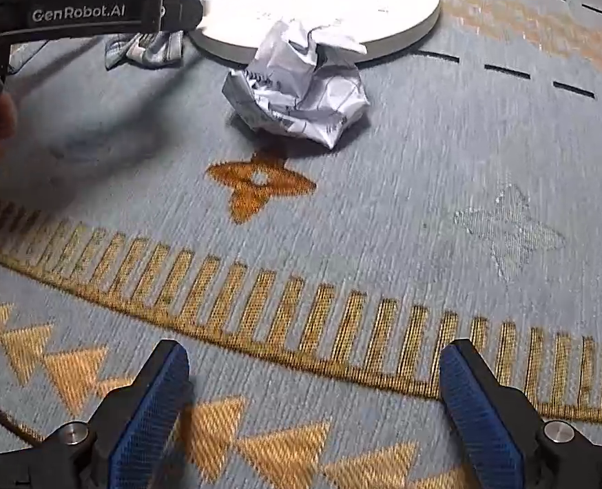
Of point (490, 182) and point (305, 356), the camera is farther from point (490, 182).
Point (578, 46) sits 21 cm from the camera.
Point (190, 274) appears at a camera distance of 15 cm.
Looking through the camera, point (286, 310) is about 14 cm away.
